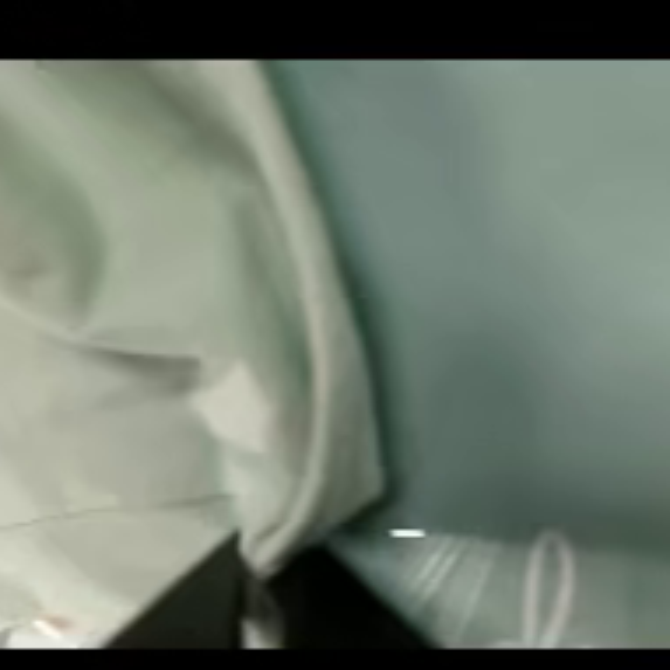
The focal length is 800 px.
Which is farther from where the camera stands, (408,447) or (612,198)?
(408,447)

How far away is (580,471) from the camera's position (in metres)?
0.137

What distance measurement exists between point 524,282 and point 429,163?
2.2cm

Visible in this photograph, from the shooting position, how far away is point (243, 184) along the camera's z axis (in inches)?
5.63

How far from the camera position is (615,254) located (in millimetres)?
112

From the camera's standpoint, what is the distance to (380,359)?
0.146 metres

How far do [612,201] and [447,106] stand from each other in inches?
1.00

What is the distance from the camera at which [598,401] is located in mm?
128

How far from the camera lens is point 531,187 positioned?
0.375 feet

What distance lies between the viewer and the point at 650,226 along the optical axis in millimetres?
108

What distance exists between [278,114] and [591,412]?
0.068 meters

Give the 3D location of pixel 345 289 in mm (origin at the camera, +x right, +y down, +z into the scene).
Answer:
(2, -8, 141)

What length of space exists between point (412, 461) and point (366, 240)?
0.150 feet

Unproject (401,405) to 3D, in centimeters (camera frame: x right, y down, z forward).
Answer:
(1.2, 1.3, 14.9)

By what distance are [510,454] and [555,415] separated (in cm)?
1.3

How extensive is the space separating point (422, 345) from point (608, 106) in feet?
0.161

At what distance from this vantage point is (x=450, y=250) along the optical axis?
0.126 metres

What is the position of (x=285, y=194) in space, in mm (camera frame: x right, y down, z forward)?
(-8, -23, 135)

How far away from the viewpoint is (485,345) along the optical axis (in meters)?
0.133

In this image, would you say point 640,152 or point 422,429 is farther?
point 422,429
